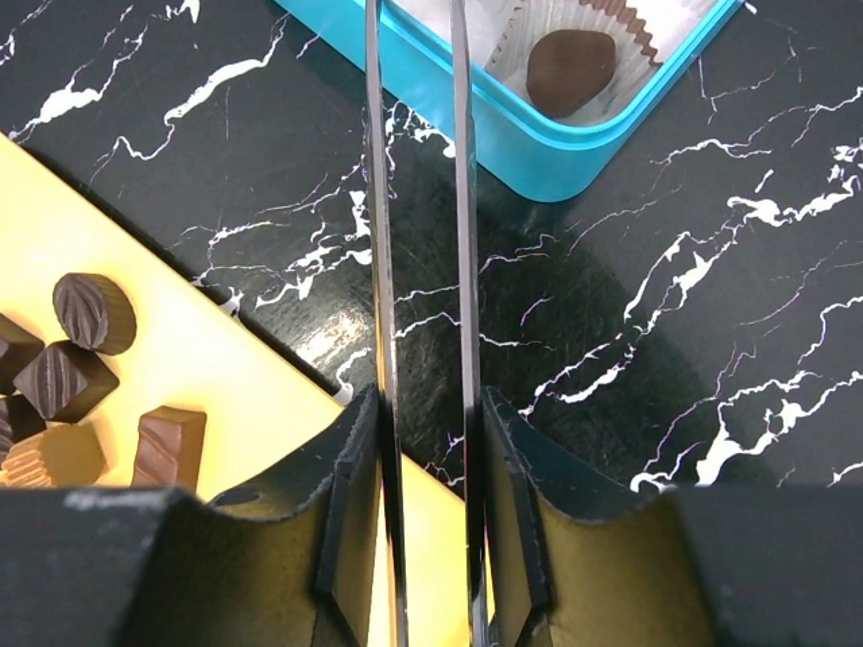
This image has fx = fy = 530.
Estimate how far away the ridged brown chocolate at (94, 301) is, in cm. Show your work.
Actual size: about 2.9 cm
Endpoints: (94, 275), (94, 349)
Apparent size = 349 - 275 = 74 px
Depth = focal length * actual size / apparent size = 530 * 2.9 / 74 = 20.8 cm
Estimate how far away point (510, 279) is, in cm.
21.3
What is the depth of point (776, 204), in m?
0.210
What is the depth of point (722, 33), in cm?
21.7
